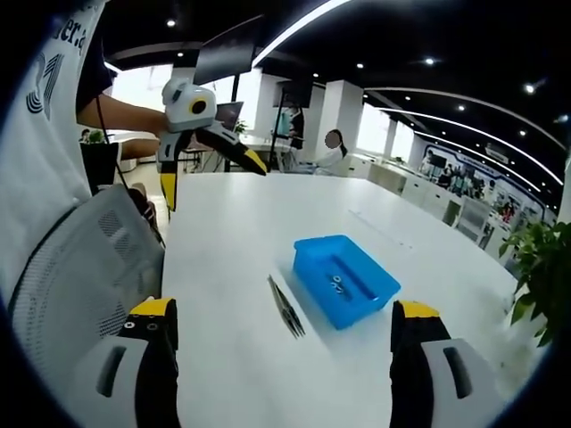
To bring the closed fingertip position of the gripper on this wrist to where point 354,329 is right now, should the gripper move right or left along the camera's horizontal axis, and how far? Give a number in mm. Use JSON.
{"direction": "right", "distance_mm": 97}

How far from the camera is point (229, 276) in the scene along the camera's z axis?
30.0 cm

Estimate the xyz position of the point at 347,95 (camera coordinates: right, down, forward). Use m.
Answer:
(1.372, -2.797, 3.481)

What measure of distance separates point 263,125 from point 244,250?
4.238m

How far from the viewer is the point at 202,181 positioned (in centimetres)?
71.5

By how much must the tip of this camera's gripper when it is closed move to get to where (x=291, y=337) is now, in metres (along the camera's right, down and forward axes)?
(0.001, 0.098, 0.091)

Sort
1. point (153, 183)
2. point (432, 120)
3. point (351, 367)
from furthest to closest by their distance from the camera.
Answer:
point (432, 120) → point (153, 183) → point (351, 367)

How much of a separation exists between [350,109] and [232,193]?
4.247 m

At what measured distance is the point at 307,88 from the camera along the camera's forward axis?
5.381 feet

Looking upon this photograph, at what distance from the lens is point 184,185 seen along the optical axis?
652 millimetres

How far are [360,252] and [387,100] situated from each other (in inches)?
203.64

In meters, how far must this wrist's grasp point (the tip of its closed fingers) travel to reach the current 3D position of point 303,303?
0.169

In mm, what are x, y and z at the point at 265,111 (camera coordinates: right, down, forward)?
(-503, -2451, 3825)

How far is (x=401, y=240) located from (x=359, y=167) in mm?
3146

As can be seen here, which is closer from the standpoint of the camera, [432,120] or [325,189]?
[325,189]

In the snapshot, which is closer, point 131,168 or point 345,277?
point 345,277

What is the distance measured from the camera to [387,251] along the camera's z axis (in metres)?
0.451

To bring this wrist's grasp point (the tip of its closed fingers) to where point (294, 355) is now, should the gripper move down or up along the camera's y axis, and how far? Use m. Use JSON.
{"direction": "down", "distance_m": 0.111}

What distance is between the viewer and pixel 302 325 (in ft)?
0.778

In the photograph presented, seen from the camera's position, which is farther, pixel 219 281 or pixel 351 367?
pixel 219 281

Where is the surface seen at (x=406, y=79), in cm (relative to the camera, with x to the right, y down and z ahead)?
(232.1, -270.5, 235.4)

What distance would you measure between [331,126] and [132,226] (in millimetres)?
4408

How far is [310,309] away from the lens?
0.870 ft

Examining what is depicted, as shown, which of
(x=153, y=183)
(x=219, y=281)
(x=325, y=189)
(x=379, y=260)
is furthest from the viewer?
(x=153, y=183)

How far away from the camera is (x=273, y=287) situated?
0.298 meters

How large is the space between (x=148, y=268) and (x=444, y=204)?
2.827m

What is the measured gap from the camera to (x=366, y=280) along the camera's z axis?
1.057 ft
